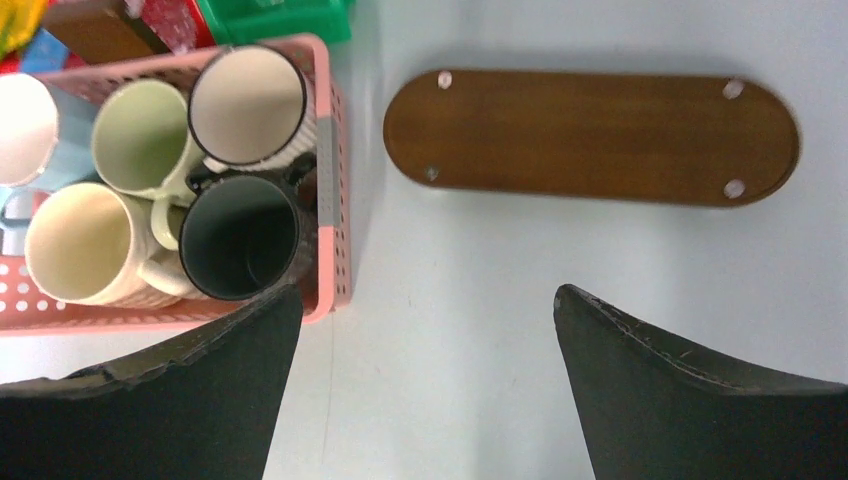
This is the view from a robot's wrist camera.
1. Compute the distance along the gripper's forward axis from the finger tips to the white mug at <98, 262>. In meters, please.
0.125 m.
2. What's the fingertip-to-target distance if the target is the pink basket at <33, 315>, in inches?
15.6 in.
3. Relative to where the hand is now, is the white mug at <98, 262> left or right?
Left.
